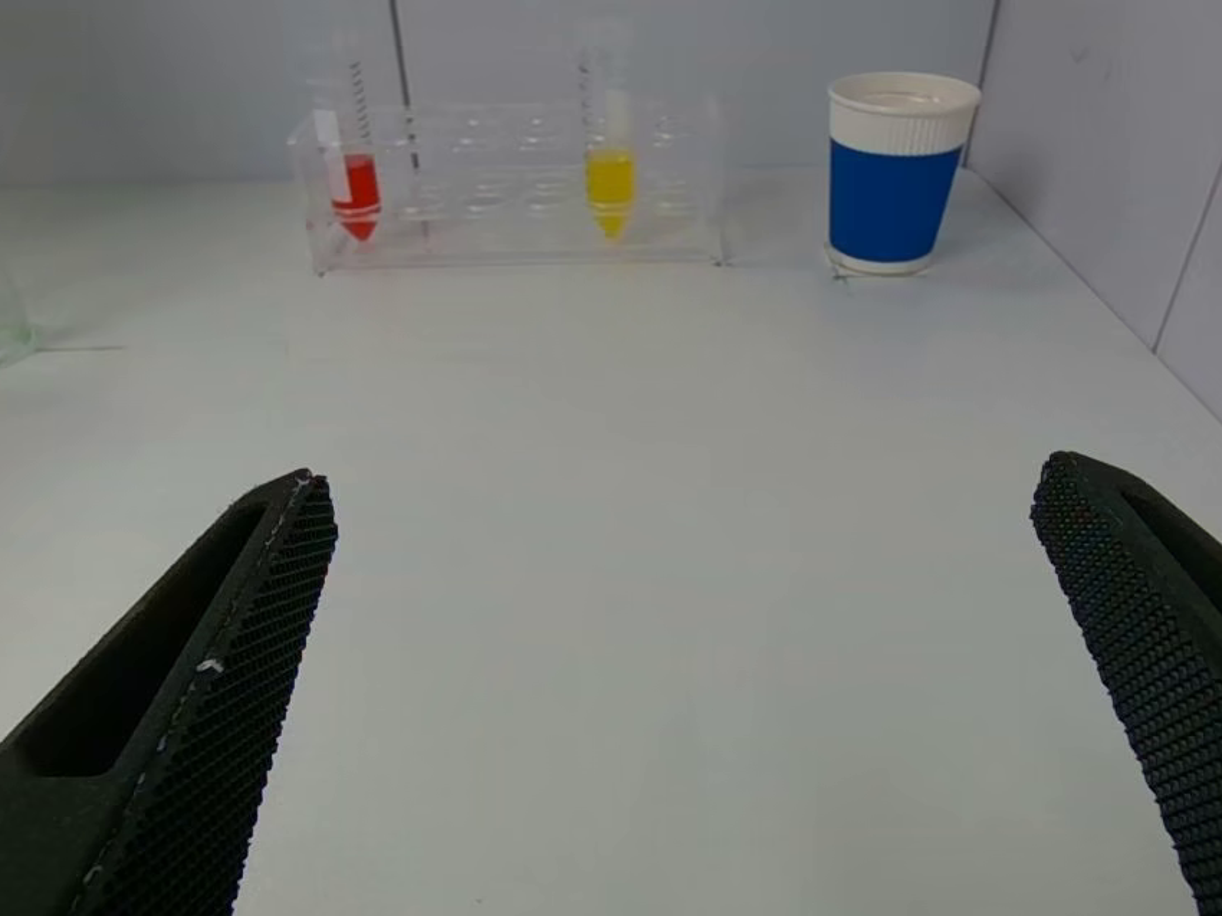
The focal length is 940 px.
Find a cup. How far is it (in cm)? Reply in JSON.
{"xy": [902, 112], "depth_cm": 45.9}
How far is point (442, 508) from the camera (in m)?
0.36
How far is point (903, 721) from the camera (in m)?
0.28
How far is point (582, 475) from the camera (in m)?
0.38
